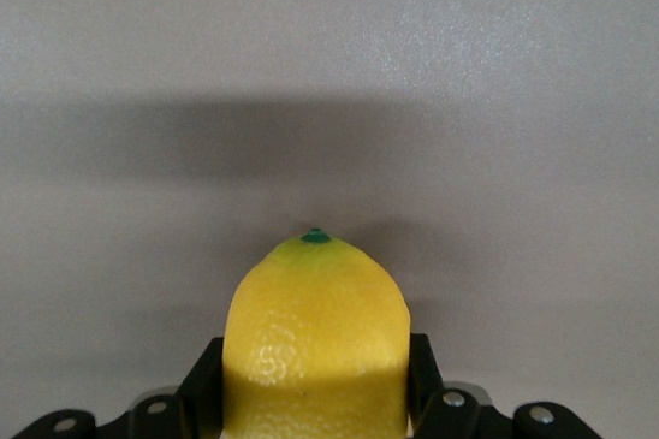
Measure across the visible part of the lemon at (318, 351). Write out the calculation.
Real size ≈ 5.3 cm
Opposite edges: (224, 351), (408, 351)
Size in the image = 408 − 224 = 184 px
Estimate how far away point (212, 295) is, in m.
0.17
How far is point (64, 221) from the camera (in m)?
0.16
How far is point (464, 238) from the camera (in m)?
0.16
